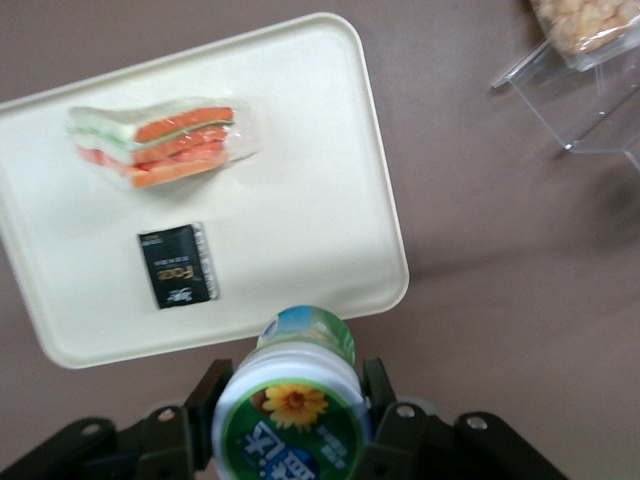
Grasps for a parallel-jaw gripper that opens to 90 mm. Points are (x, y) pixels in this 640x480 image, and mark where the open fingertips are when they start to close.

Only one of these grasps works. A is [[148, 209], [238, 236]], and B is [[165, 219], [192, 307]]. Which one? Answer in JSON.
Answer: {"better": "B", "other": "slips"}

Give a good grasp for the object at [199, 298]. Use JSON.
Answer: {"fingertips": [[161, 220], [199, 305]]}

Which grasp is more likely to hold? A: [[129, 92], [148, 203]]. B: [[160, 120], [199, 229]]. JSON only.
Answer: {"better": "A", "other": "slips"}

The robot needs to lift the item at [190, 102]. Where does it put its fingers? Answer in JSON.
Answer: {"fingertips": [[131, 95], [155, 200]]}

